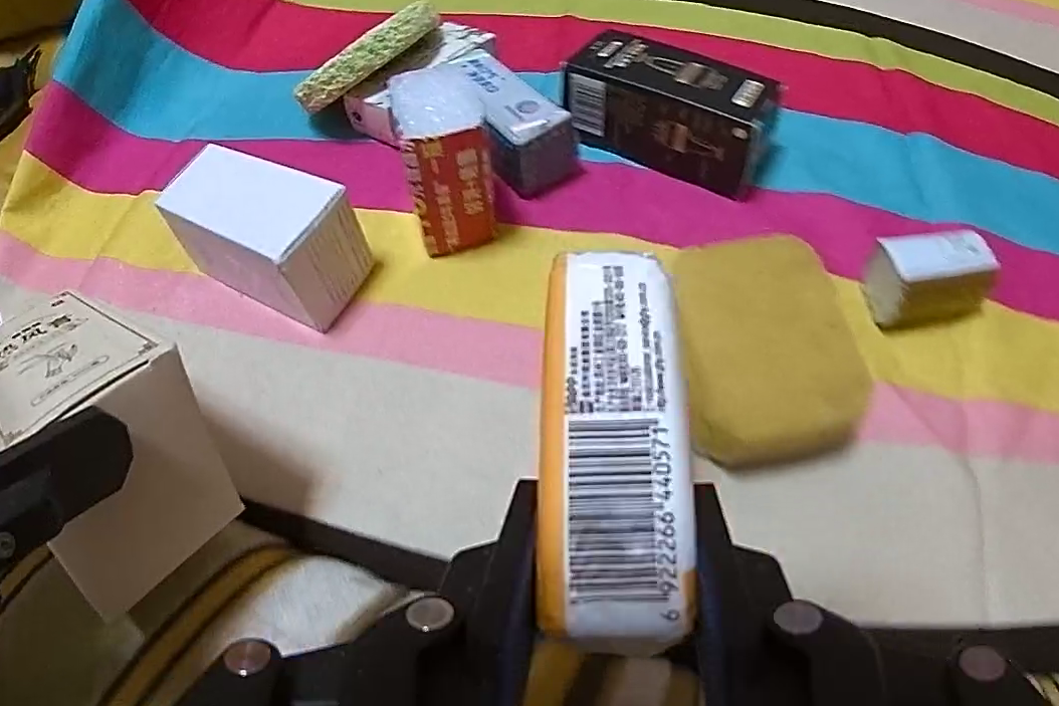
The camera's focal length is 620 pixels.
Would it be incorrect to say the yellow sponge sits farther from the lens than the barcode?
no
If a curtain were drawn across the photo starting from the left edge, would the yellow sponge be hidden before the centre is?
no
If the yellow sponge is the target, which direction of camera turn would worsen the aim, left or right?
left
